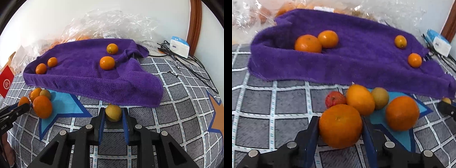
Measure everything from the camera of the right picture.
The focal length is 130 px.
more distant of the large orange at 340,126 / the red fruit at 334,98	The red fruit.
the large orange at 340,126 width (real)	36 mm.
distance from the towel at 353,61 to the grey checked cloth at 234,109	155 mm.
